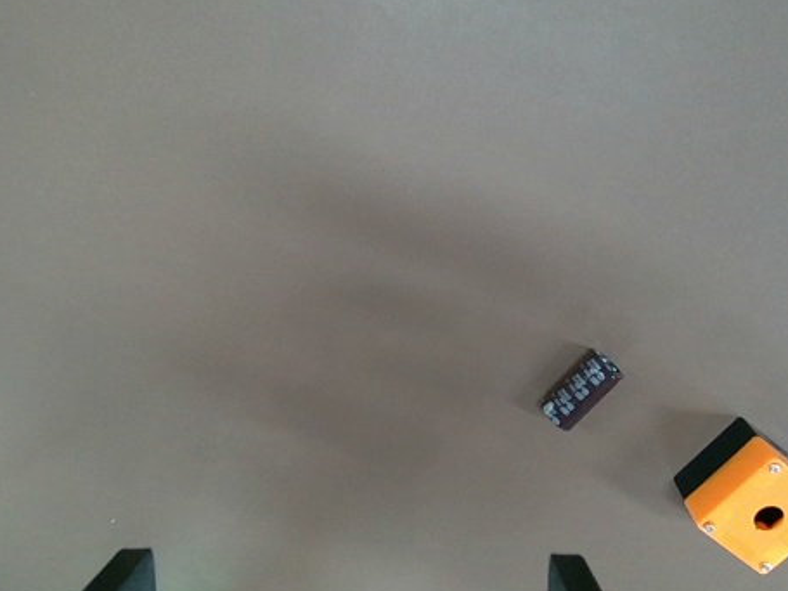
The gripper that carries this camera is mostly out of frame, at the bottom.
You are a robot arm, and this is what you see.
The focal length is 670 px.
**Question:** distance camera the block near column 750, row 496
Answer in mm. Reply in plain English.
**Answer:** It's roughly 482 mm from the lens.

**Question:** If the gripper were to line up with the block near column 750, row 496, would it shift left or right? Reply in plain English.
**Answer:** Right, as far as I can tell.

